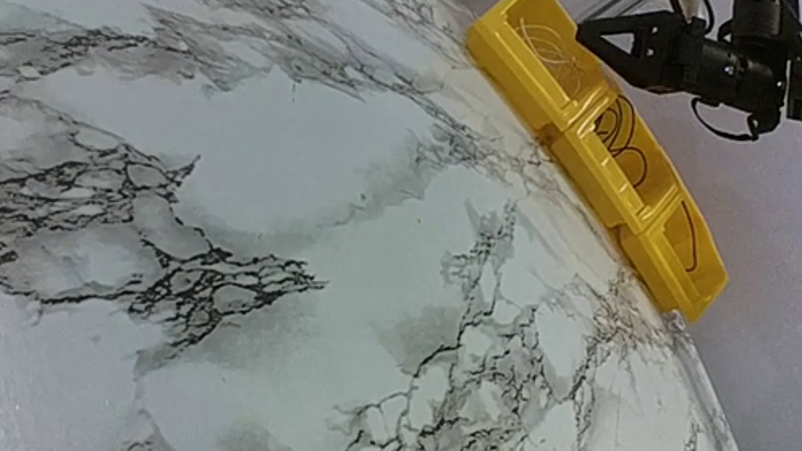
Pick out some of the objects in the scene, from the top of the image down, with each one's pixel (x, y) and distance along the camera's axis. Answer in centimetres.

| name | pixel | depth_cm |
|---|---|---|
| yellow plastic bin | [626, 177] | 53.5 |
| yellow plastic bin | [678, 259] | 49.5 |

